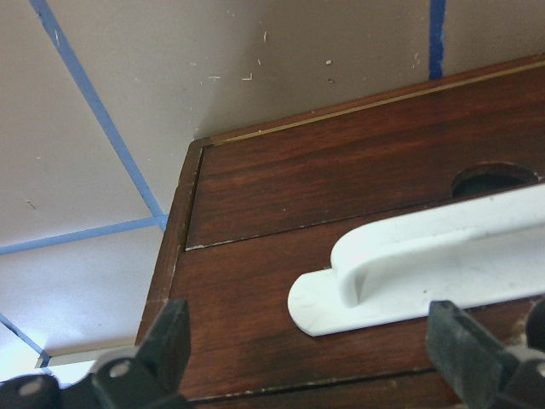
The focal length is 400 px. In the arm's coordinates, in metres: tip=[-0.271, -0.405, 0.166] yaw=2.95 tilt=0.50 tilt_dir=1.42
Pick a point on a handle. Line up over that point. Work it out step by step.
Handle: pixel (409, 263)
Going straight down, the gripper lands at: (292, 105)
Error right in the image ≈ 0.041 m
Error up in the image ≈ 0.011 m (measured in the arm's xy plane; from this camera angle, the point appears below the landing spot)
Image right, in the arm's axes = (cos(yaw), sin(yaw)) = (cos(2.95), sin(2.95)) = (-0.982, 0.190)
Image up, in the arm's axes = (-sin(yaw), cos(yaw)) = (-0.190, -0.982)
Move = error right × image right + error up × image up = 0.041 × (-0.982, 0.190) + 0.011 × (-0.190, -0.982) = (-0.042, -0.003) m
Target = tip + move = (-0.271, -0.405) + (-0.042, -0.003) = (-0.313, -0.408) m
Length of the move = √((-0.042)² + (-0.003)²) = 0.042 m
Lined up before the move (within 0.02 m)? 0.042 ≥ 0.02, so no
